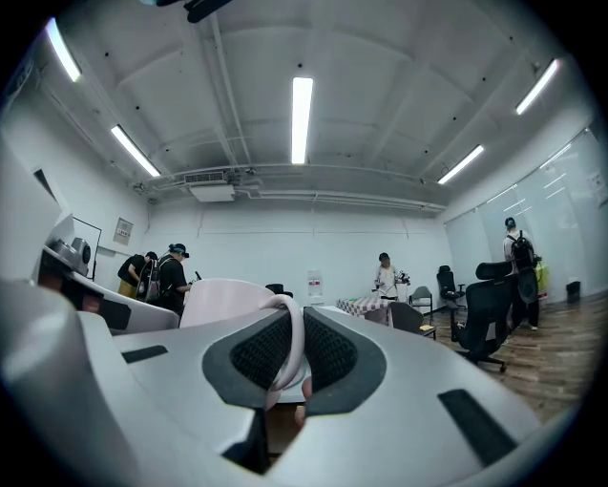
The surface at (205,146) appears at a camera distance of 207 centimetres.
From where the picture was taken, the surface at (309,231) is about 298 centimetres away.
In this image, the surface at (328,242) is behind the surface at (284,131) by roughly 82 centimetres.
In the real scene, the surface at (205,146) and the surface at (249,239) are separated by 204 centimetres, point to point.
The range from the camera to the surface at (316,130) is 225 centimetres.
From where the picture was taken, the surface at (316,223) is about 305 centimetres away.
